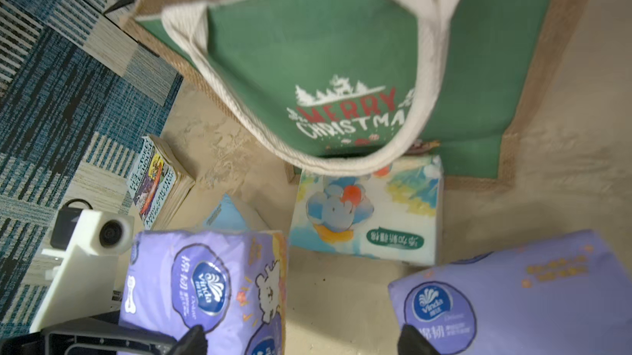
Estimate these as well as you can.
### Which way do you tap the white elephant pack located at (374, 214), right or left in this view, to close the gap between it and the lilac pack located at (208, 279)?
left

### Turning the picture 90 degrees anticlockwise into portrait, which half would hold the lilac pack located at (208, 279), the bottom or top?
bottom

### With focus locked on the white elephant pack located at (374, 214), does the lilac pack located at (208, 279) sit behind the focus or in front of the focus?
in front of the focus

